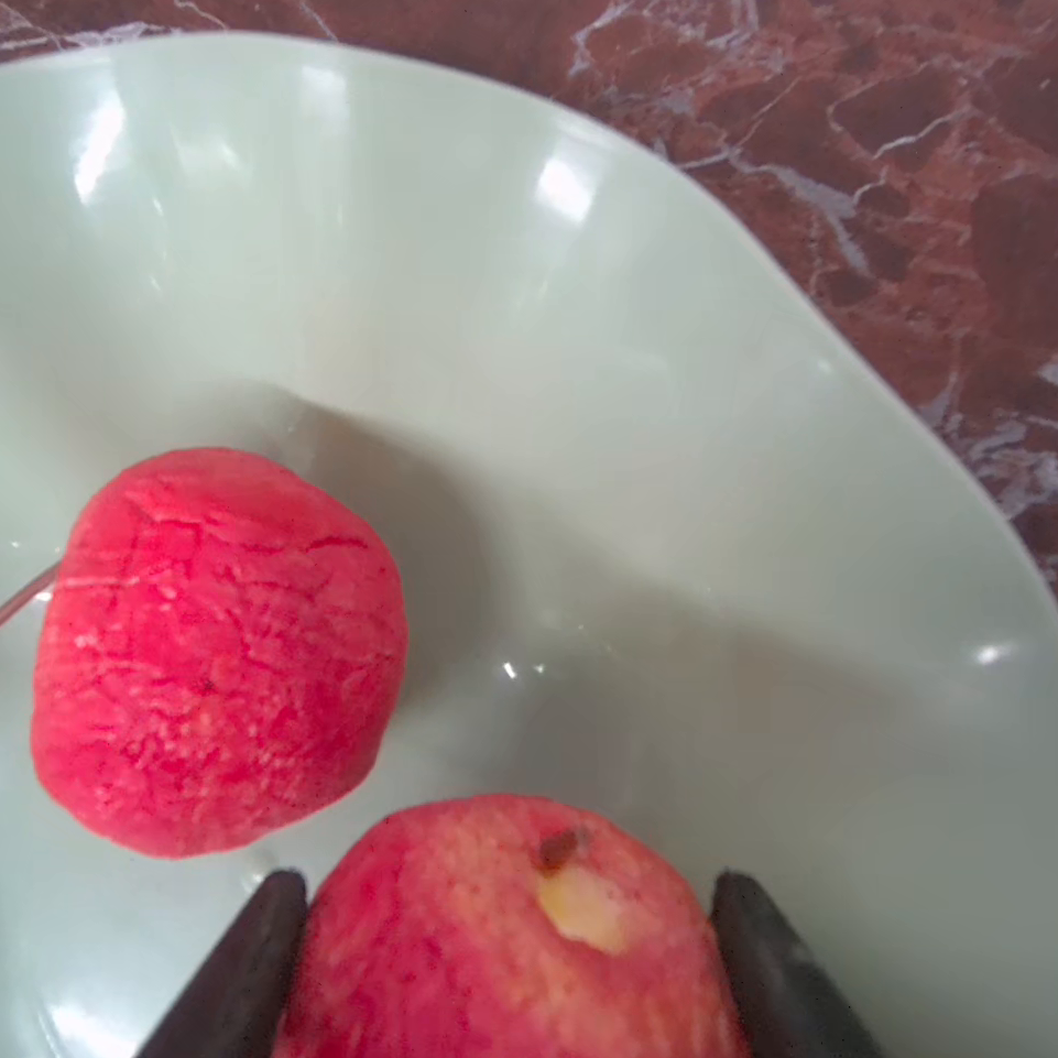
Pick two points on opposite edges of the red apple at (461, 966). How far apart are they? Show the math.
Real size ≈ 4.5 cm
Edge pixels: (300, 966), (722, 966)
Apparent size = 722 - 300 = 422 px
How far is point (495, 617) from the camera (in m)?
0.14
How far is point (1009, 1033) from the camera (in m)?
0.07
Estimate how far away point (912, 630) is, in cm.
8.7
